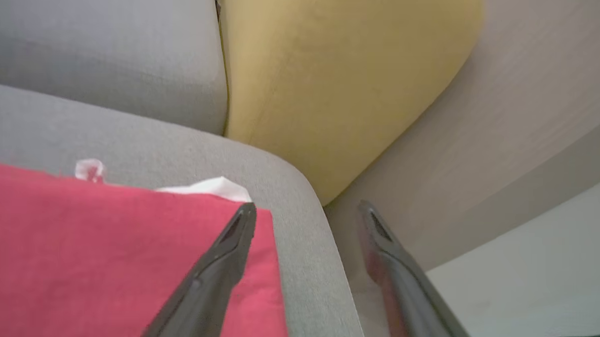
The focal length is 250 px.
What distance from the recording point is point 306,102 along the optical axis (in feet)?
1.29

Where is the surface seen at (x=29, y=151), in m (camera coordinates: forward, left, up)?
(0.187, 0.211, 0.014)

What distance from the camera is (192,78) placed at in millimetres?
431

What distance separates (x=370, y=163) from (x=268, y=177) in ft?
0.95

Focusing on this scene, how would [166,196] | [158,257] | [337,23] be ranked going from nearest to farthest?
[158,257] < [166,196] < [337,23]

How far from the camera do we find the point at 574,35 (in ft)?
0.98

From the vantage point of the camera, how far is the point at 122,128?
0.853ft

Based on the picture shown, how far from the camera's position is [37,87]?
1.069 feet

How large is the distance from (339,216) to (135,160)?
1.603 feet

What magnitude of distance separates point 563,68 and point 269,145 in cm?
42.2

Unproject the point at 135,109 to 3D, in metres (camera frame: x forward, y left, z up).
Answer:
(0.390, 0.253, 0.090)

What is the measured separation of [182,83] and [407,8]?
1.132 feet

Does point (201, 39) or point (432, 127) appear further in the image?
point (201, 39)

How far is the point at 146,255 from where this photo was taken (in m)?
0.14

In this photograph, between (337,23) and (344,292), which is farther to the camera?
(337,23)

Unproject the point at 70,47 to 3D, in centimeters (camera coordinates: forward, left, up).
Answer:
(33.4, 30.8, 16.3)

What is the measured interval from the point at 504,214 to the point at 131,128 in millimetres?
518

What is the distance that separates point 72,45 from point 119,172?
0.844 feet

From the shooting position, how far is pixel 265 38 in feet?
1.27

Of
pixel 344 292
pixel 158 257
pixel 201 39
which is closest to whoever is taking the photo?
pixel 158 257

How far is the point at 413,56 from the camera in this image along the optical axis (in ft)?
1.19

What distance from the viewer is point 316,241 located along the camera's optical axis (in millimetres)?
285

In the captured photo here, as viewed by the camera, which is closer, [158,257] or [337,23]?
[158,257]
